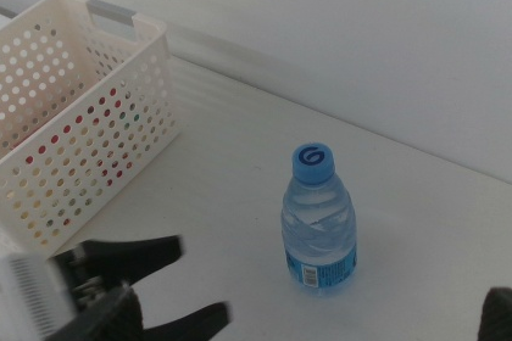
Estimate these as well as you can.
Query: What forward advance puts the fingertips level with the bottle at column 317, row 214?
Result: 11.6 in
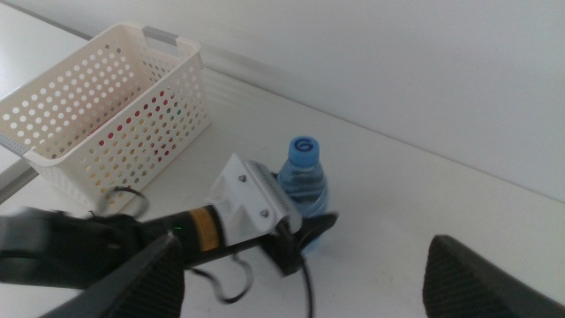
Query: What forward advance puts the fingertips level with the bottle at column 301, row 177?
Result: 11.4 in
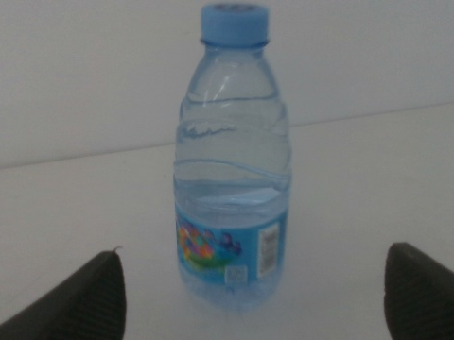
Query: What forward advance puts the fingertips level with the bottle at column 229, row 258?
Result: 3.8 in
